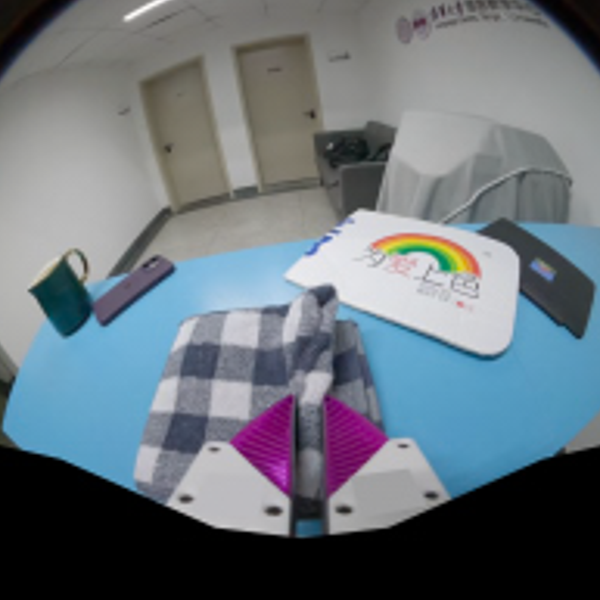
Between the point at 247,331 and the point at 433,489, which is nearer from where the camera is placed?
the point at 433,489

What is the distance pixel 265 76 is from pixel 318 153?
4.289 feet

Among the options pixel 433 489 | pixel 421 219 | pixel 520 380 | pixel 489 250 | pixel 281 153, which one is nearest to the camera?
pixel 433 489

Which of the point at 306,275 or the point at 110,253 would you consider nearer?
the point at 306,275

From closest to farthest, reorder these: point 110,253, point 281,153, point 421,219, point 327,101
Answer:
point 421,219 < point 110,253 < point 327,101 < point 281,153

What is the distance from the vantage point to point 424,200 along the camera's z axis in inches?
25.71

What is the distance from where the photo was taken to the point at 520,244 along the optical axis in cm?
33.9

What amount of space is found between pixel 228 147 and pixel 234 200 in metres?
0.74

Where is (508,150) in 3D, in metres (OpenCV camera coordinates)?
(0.578, -0.407, 0.487)

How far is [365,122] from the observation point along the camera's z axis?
2866mm

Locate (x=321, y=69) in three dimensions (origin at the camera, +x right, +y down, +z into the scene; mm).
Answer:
(259, -2786, 2395)

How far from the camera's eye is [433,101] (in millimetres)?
1400

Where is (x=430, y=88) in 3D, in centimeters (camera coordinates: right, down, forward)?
(97.0, -155.7, 135.7)

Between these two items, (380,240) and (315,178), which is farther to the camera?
(315,178)

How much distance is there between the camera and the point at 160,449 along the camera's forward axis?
161 mm

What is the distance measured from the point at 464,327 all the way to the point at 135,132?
406.4 cm

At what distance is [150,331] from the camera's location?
1.065 ft

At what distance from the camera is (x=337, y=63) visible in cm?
233.3

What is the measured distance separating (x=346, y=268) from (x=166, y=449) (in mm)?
293

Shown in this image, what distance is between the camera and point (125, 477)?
6.72 inches

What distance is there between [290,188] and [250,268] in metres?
3.30

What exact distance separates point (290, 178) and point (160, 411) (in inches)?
145.51

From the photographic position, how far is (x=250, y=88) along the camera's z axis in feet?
8.53
